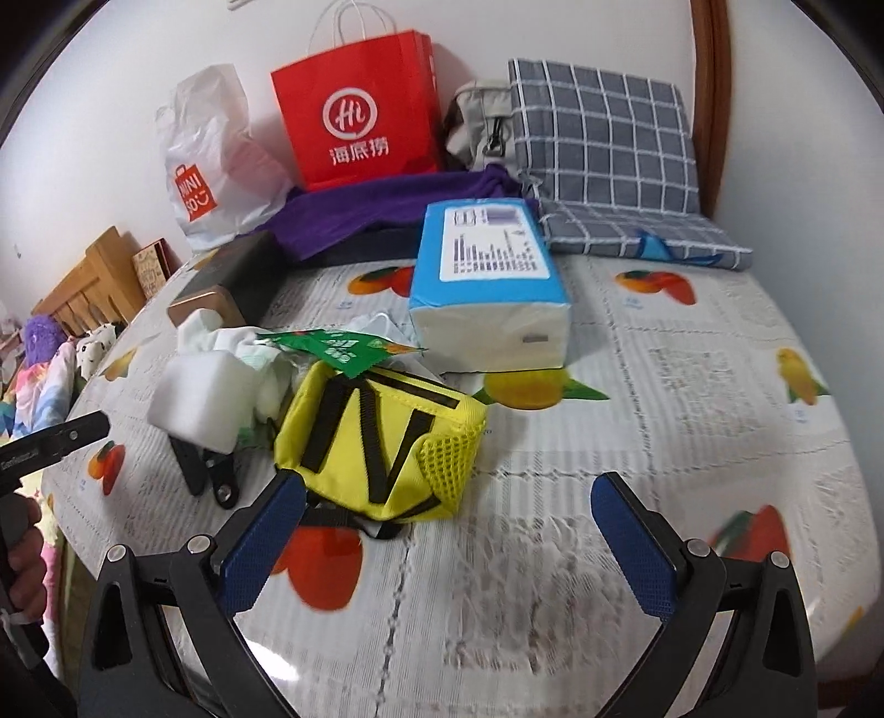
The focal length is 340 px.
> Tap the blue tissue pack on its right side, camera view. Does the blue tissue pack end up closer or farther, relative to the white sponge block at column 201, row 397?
closer
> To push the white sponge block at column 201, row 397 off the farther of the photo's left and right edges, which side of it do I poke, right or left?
left
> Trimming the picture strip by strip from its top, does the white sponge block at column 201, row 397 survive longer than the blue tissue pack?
yes
